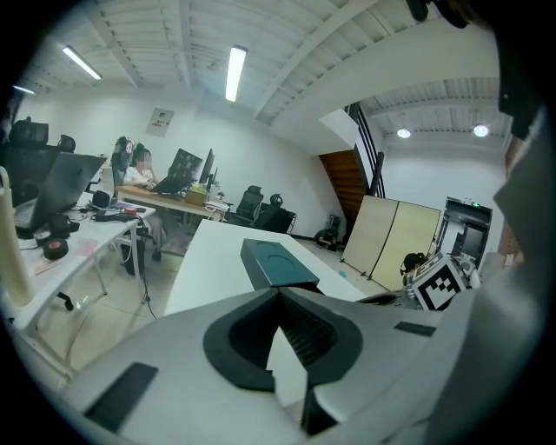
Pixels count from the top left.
Operator: 20 ft: is point 287,107 farther than that from the camera?
Robot: Nope.
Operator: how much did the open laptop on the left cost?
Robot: i can't tell the laptop's price from a photo.
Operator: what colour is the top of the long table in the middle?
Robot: the tabletop is white.
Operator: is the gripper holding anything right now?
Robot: no, its jaws look empty, though there's a box on the table just past them.
